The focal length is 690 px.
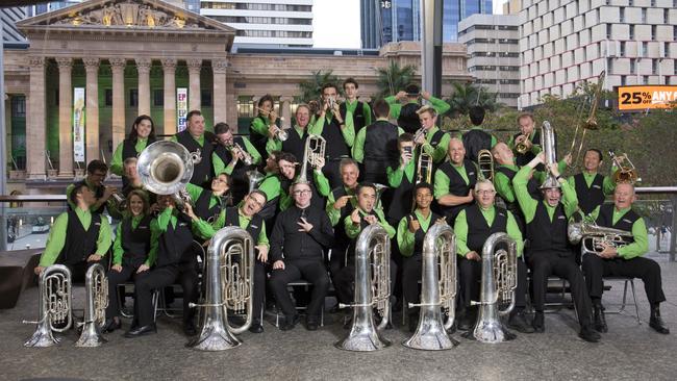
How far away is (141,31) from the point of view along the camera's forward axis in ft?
175

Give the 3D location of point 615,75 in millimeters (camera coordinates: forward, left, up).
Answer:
(74812, -30080, 12519)

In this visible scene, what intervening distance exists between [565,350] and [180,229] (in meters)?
3.13

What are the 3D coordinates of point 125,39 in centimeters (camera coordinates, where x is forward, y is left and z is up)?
(5394, 1670, 1188)

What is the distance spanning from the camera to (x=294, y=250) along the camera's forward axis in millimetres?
5750

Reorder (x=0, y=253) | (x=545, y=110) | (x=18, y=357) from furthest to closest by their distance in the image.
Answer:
(x=545, y=110) → (x=0, y=253) → (x=18, y=357)

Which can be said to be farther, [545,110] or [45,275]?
[545,110]

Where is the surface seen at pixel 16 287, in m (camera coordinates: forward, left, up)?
(6.78, 3.18, -0.96)

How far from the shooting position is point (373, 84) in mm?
55031

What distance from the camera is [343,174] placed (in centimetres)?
594

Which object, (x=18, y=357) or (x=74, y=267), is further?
(x=74, y=267)

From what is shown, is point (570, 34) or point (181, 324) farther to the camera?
point (570, 34)

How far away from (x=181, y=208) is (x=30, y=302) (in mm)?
2851

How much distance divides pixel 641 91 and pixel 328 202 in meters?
57.7

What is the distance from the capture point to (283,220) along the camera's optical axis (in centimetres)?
580

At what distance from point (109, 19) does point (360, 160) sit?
53.2 metres

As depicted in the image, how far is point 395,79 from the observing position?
51.2 meters

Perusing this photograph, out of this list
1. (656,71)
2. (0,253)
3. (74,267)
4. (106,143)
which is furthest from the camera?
(656,71)

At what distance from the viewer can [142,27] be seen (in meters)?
53.6

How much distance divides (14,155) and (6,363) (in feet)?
181

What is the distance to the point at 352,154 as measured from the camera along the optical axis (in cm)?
689

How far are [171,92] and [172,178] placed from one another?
51.0m

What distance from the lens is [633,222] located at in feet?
19.0
